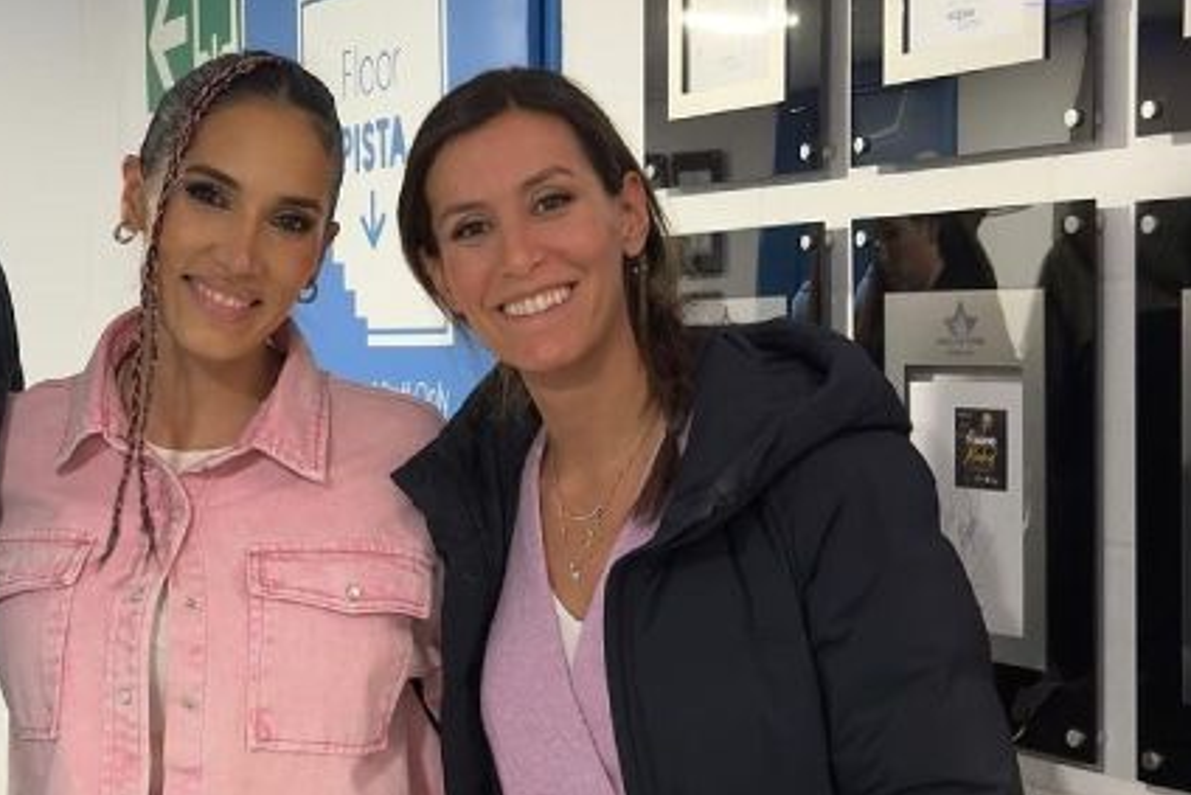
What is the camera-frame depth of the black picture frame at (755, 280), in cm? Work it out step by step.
Opposite edges: (679, 278), (817, 273)
Physical size parallel to the image plane ≈ 13.0 cm
Size in pixels = √((817 − 679)² + (278 − 273)²) = 138 px
Focal length ≈ 2490 px
Distance = focal length × physical size / size in pixels = 2490 × 13.0 / 138 = 234.6 cm
